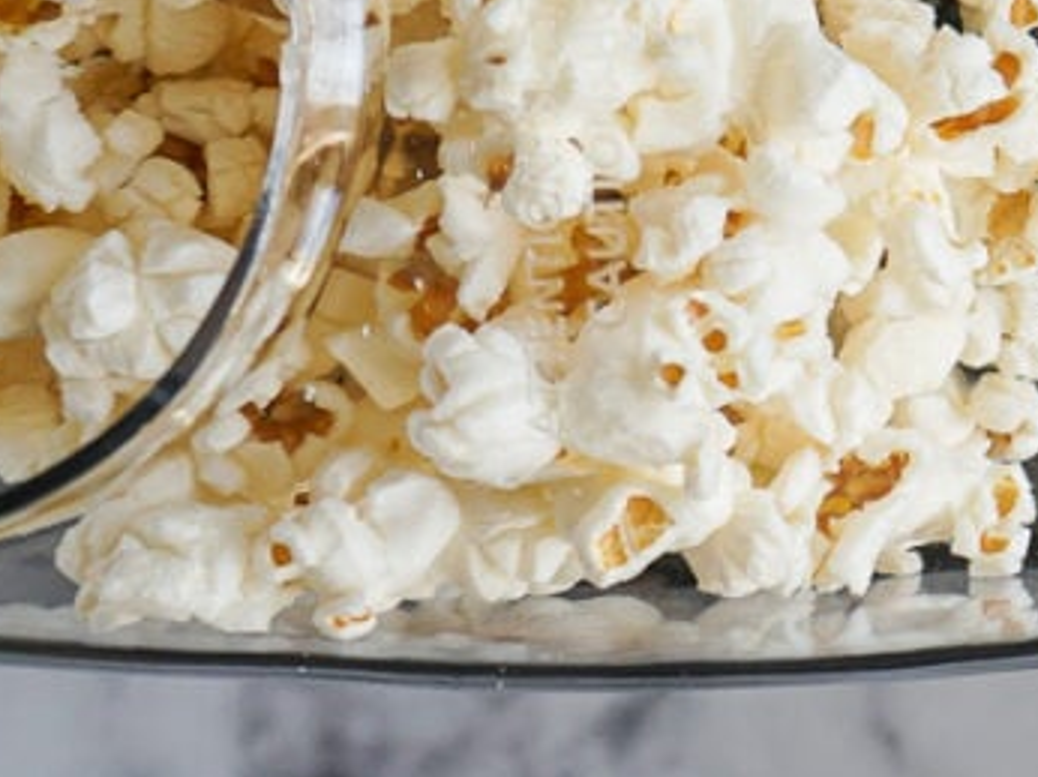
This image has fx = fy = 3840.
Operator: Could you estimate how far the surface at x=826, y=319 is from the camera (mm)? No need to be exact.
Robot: 471 millimeters
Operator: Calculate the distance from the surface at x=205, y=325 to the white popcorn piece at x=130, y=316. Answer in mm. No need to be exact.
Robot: 17 millimeters
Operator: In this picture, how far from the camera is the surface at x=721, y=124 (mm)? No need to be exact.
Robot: 464 millimeters
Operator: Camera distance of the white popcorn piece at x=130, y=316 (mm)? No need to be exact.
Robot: 447 millimeters
